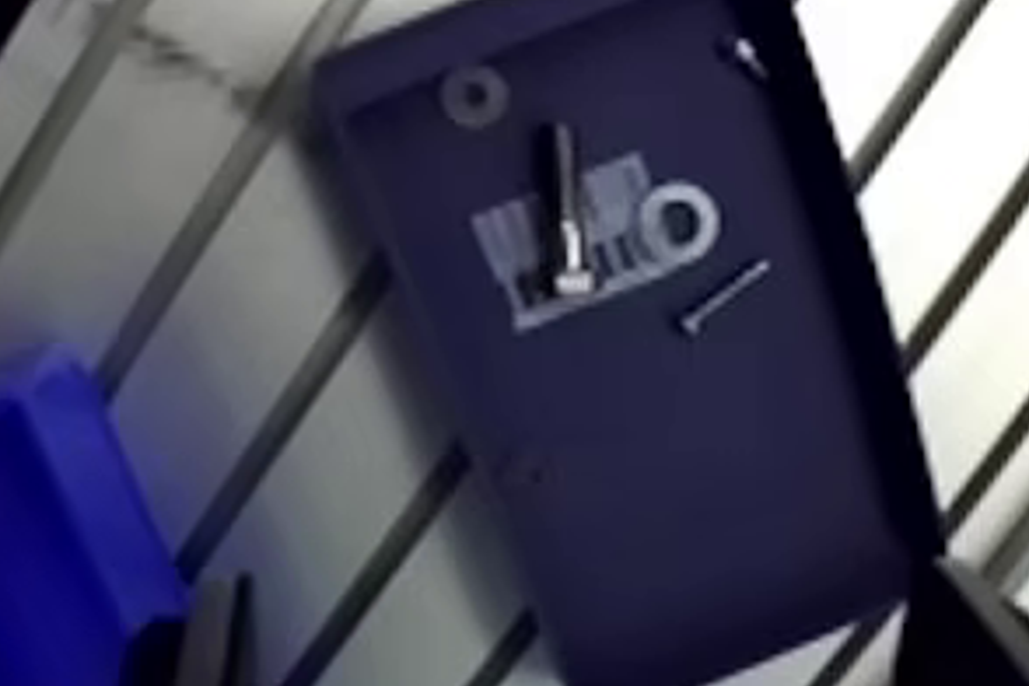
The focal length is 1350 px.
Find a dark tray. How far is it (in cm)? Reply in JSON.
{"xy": [705, 467], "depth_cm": 39.2}
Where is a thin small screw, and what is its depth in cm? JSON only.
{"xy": [747, 278], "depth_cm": 37.0}
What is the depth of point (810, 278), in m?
0.373
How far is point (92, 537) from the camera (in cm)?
32.6
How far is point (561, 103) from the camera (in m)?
0.357
